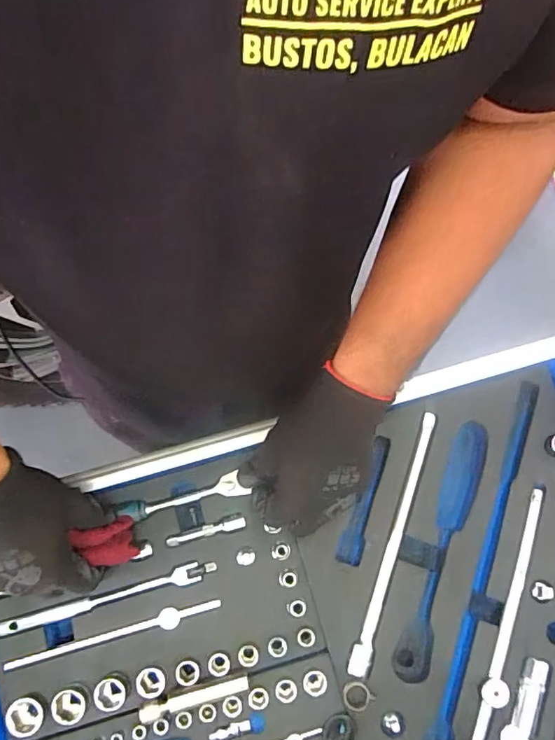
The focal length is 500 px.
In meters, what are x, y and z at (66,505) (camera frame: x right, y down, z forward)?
(-0.166, 0.109, 0.382)

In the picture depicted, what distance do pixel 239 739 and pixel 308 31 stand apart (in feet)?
1.59

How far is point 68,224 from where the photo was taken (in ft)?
0.78

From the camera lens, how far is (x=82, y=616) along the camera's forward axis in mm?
422

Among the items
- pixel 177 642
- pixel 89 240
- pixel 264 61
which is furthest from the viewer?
pixel 177 642

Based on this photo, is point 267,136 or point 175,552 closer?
point 267,136

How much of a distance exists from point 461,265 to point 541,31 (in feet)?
0.48

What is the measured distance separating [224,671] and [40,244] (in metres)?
0.36

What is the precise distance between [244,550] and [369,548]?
0.12 m

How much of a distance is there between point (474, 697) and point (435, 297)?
0.35m

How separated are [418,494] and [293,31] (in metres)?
0.38

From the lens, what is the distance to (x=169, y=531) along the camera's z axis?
44.6 centimetres

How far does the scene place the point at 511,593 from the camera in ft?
1.45

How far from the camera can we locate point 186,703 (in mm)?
390

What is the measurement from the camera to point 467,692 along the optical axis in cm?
41.8

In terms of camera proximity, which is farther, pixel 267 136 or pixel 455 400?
pixel 455 400

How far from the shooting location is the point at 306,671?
1.354 ft

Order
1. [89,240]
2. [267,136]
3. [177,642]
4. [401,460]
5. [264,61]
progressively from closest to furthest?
[264,61]
[267,136]
[89,240]
[177,642]
[401,460]

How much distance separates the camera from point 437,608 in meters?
0.44

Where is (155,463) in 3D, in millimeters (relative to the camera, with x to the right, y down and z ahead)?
(-109, 87, 442)

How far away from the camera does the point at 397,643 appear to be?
0.43 meters

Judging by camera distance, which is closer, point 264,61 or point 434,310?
point 264,61

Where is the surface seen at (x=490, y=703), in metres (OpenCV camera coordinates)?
(0.187, 0.294, 0.409)
